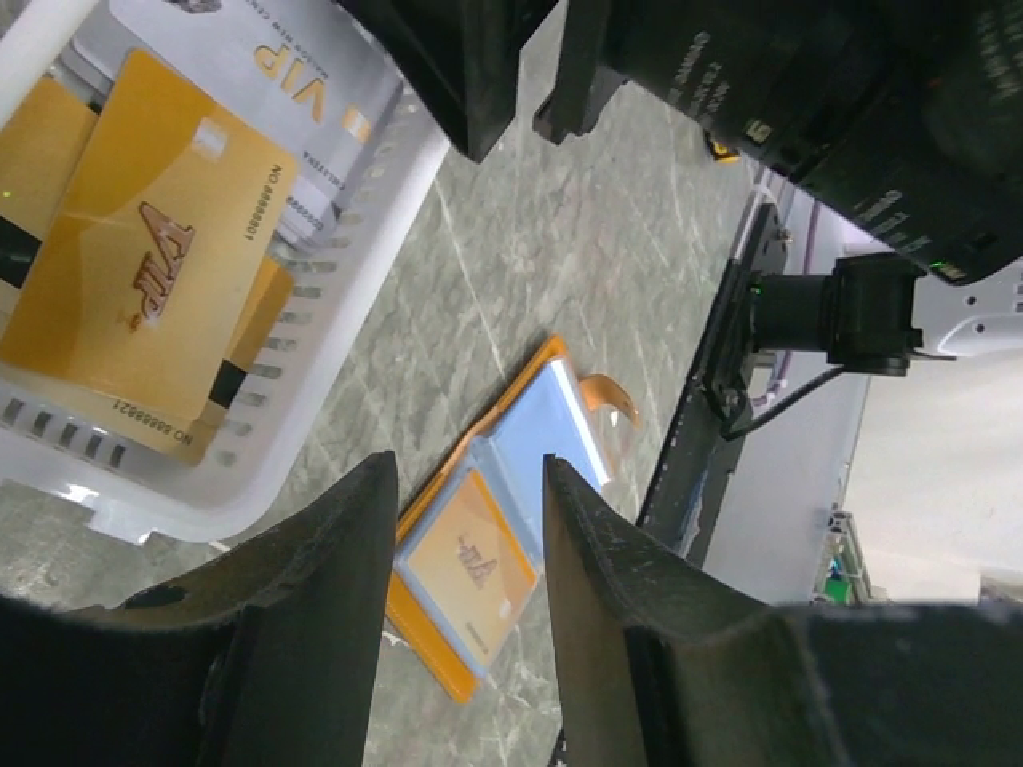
What does the gold card at x=147, y=262 measure lengthwise?
Answer:
approximately 85 mm
Does the gold card at x=147, y=262 measure wider than 90 mm across?
Answer:
no
